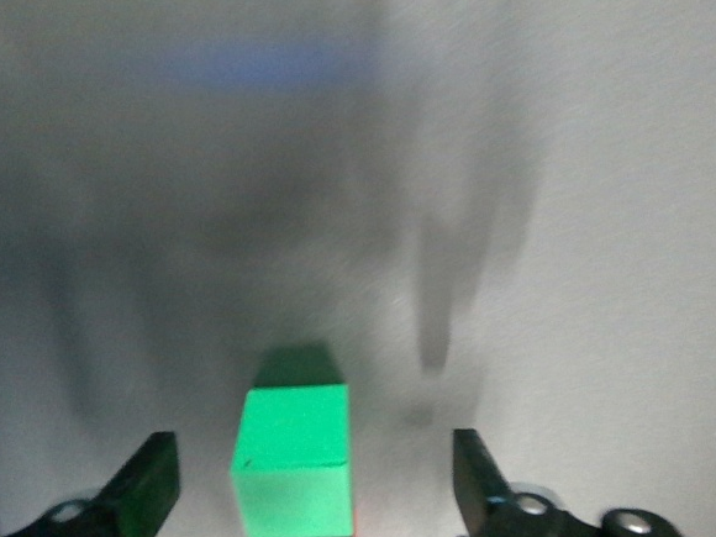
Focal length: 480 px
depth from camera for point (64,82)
Roughly 123 millimetres from the viewpoint.
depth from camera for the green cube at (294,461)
Roughly 136 millimetres from the viewpoint.
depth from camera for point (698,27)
Roughly 120 millimetres from the viewpoint.
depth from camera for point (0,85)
Roughly 124 millimetres from the viewpoint.
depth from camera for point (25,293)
Roughly 154 millimetres from the viewpoint.
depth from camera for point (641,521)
Roughly 95 millimetres from the viewpoint.
